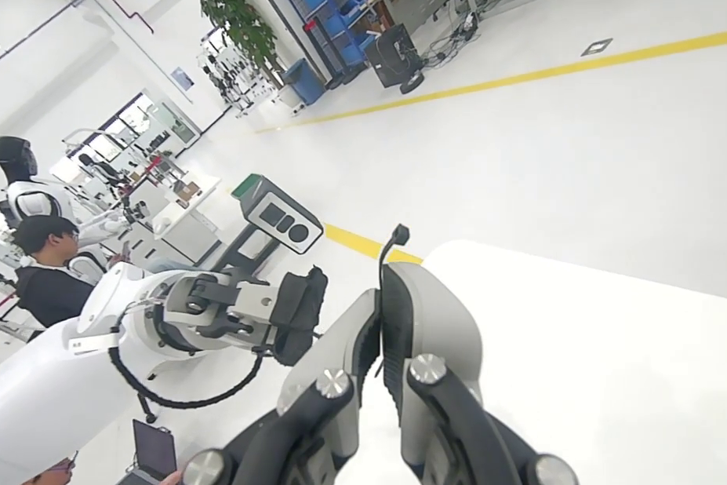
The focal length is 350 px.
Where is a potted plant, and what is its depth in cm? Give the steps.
Location: (221, 2)
Edges: (231, 41), (259, 14)
Size in pixels = sqrt((259 - 231)^2 + (41 - 14)^2) = 39 px
Real size: about 48.3 cm
Depth = focal length * real size / size in pixels = 350 * 48.3 / 39 = 433.5 cm
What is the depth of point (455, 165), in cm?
208.3
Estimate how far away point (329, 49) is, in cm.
450.5
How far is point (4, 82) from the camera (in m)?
4.648
